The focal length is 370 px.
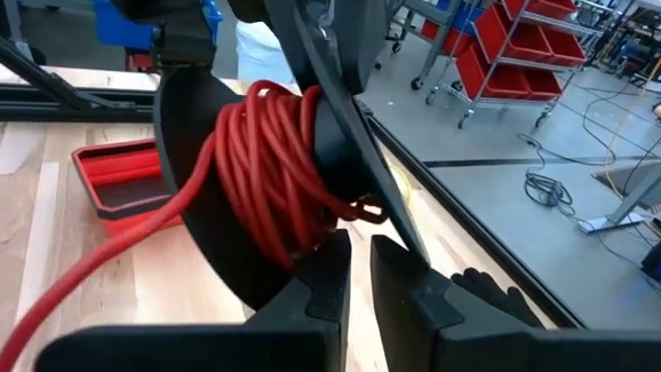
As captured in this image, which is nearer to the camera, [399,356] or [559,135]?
[399,356]

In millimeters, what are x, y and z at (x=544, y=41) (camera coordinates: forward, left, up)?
(2943, -1708, 1148)

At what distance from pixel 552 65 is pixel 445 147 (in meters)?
1.369

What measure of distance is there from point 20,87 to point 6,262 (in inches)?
12.55

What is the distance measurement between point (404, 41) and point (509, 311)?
4886 mm

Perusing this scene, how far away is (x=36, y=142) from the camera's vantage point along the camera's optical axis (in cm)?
46.7

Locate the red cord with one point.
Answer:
(280,160)

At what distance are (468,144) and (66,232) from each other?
2.786 metres

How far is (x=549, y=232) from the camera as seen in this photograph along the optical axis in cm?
210.5

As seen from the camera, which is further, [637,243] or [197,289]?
[637,243]

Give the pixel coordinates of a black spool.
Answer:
[216, 263]

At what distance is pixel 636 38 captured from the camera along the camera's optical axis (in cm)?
465.0

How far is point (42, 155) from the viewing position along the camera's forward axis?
1.490ft

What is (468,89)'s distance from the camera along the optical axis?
307.4 centimetres

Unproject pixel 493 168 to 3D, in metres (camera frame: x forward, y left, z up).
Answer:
(2.586, -1.133, 0.119)

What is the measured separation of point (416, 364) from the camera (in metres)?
0.069

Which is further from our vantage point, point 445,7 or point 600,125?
point 600,125

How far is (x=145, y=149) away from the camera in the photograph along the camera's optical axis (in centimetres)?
45.0

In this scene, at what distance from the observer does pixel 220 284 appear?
14.76 inches
